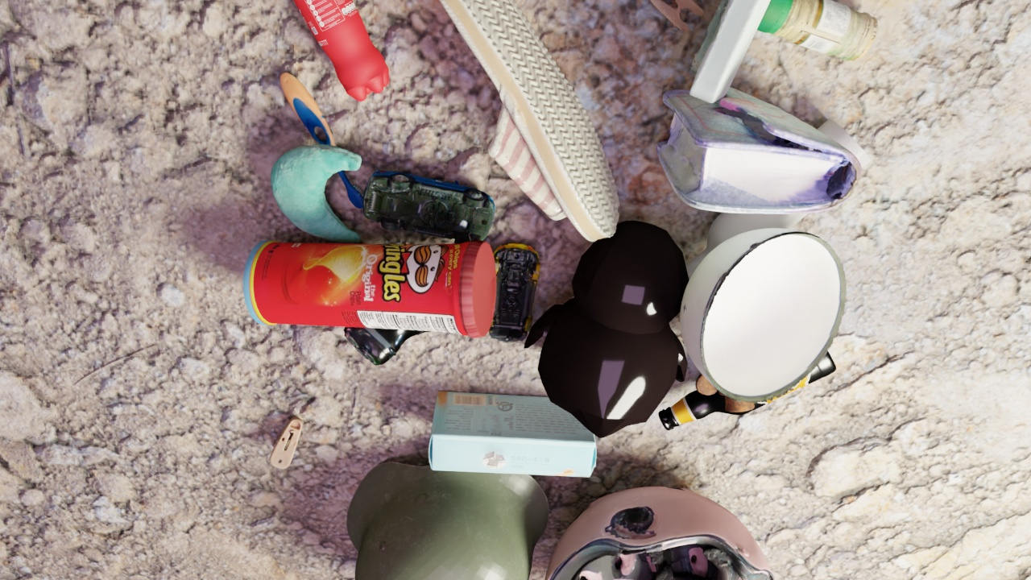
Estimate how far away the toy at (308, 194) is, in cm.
67.3
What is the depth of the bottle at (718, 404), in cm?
77.0
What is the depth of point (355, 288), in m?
0.63
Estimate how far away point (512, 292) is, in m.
0.72
